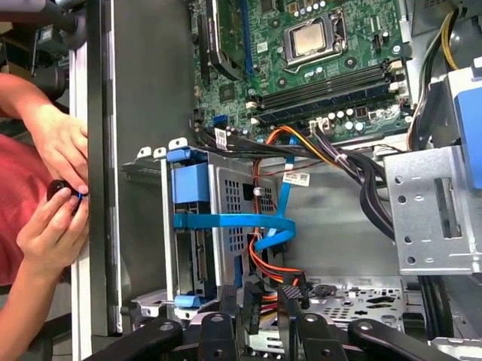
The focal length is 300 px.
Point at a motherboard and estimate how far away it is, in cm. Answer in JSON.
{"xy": [306, 64], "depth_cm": 32.9}
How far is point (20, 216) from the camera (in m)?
0.645
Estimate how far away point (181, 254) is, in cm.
22.2
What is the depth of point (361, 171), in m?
0.242
